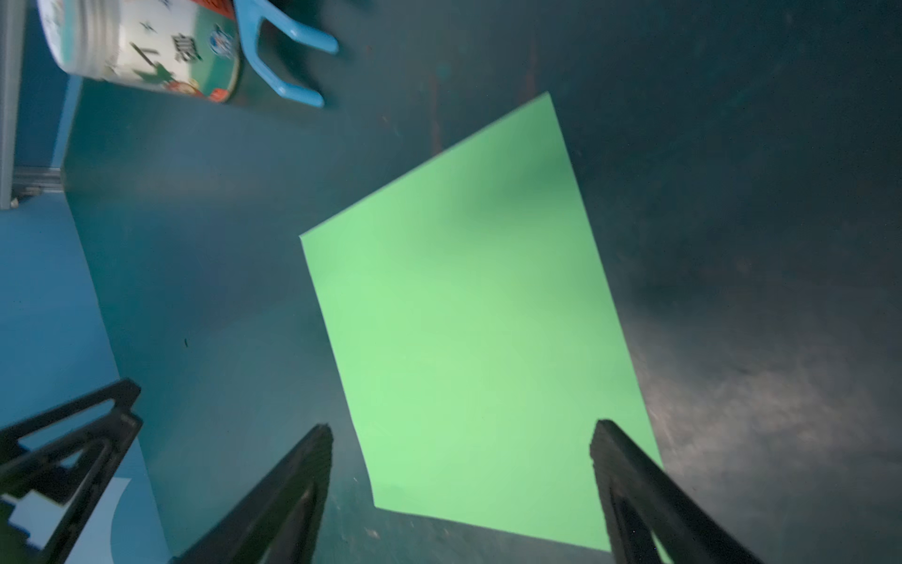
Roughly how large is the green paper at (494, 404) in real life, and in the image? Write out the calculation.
Real size ≈ 19.4 cm
Edges: (422, 165), (534, 537)
Size in the image = sqrt((534 - 422)^2 + (537 - 165)^2) = 388 px
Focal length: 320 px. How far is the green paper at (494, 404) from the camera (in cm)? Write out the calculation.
Depth = focal length * real size / size in the image = 320 * 19.4 / 388 = 16.0 cm
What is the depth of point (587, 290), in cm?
13.5
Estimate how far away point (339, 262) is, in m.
0.214
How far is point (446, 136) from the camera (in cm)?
15.8
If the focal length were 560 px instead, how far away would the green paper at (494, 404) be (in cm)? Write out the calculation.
Depth = focal length * real size / size in the image = 560 * 19.4 / 388 = 28.0 cm
